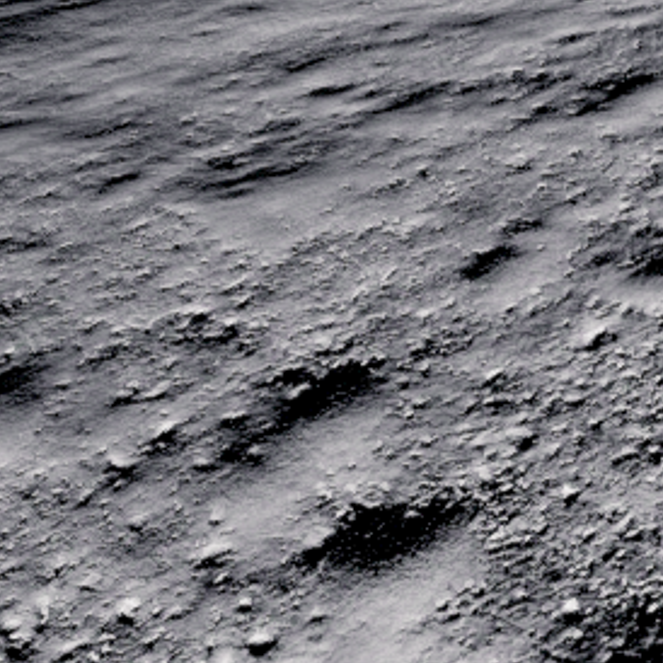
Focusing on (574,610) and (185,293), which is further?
(185,293)

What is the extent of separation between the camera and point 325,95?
26.6 ft

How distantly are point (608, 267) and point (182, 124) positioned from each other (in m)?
5.41

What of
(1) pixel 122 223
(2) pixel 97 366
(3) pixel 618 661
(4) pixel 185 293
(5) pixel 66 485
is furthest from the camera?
(1) pixel 122 223

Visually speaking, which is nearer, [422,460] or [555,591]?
[555,591]

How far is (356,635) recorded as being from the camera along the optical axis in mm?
3182

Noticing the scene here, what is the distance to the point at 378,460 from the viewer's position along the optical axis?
3845mm

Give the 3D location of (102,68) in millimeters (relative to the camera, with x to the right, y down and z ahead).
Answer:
(-2994, -3540, 10608)

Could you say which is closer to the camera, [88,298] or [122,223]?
[88,298]

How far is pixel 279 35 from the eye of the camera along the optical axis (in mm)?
10195

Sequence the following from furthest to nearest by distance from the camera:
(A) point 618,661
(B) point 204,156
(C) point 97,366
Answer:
1. (B) point 204,156
2. (C) point 97,366
3. (A) point 618,661

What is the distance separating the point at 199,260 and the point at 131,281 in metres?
0.48

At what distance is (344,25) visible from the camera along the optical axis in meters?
9.94

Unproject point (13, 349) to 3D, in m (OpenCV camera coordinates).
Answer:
(-2.01, 0.05, 5.67)

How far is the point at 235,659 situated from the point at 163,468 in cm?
122

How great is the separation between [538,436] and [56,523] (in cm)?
232

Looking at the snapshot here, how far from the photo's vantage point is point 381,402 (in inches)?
163

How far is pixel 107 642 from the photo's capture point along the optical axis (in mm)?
3586

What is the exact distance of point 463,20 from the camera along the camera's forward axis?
9095 mm

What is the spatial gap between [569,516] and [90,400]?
115 inches

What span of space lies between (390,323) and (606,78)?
366 centimetres

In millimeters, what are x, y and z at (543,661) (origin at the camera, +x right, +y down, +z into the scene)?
(738, 1099, 2787)

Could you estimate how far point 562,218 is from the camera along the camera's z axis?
4965 mm
